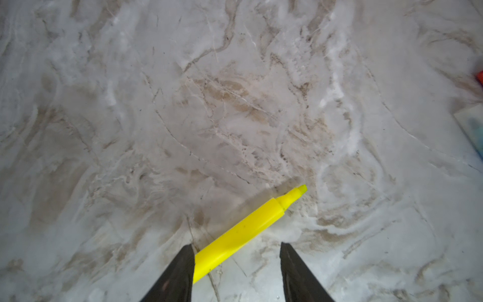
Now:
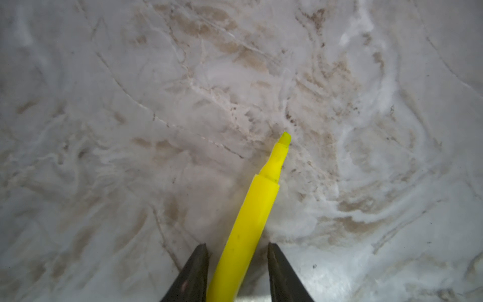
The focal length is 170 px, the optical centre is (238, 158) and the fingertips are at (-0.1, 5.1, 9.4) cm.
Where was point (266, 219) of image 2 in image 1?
[264, 227]
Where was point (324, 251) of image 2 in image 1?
[307, 253]
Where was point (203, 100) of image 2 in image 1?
[223, 142]
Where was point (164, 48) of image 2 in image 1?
[199, 107]
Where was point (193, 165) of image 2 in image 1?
[215, 187]
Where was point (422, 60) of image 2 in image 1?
[379, 118]
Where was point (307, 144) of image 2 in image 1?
[295, 175]
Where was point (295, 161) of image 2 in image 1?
[286, 187]
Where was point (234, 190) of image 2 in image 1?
[242, 206]
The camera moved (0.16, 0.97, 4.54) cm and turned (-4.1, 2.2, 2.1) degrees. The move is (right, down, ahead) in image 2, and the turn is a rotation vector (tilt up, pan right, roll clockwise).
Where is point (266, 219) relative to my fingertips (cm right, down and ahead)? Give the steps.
In image 1: (264, 227)
Lens distortion: small
With the camera's turn undone = (264, 227) rotated by (4.1, -2.2, -2.1) degrees = (259, 212)
Disparity in x = 259 - 266 = -7 px, too small to triangulate
Depth by eye ~ 9.2 cm
Right of the camera ~ 1.5 cm
Down from the camera ~ 3.0 cm
From the fingertips = (right, down, depth) - fingertips = (1.5, 3.0, 9.2) - (-0.1, 5.1, 9.4) = (1.6, -2.1, -0.2) cm
Is that point where the fingertips would close? no
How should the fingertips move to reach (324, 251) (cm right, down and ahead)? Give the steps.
In image 1: (307, 253)
Lens distortion: small
With the camera's turn undone = (307, 253) rotated by (4.1, -2.2, -2.1) degrees = (300, 234)
Disparity in x = 300 - 324 = -24 px
Pixels from centre = 300 - 238 = 62 px
Depth = (focal length * move right - pixels from centre * move ahead) / disparity = (170 * 0.16 - 62 * 4.54) / (-24) = (27.2 - 281.48) / (-24) = -254.28 / (-24) = 10.6 cm
Right of the camera ~ 5.4 cm
Down from the camera ~ 5.4 cm
From the fingertips = (right, down, depth) - fingertips = (5.4, 5.4, 10.6) - (-0.1, 5.1, 9.4) = (5.5, 0.3, 1.2) cm
Is that point where the fingertips would close? no
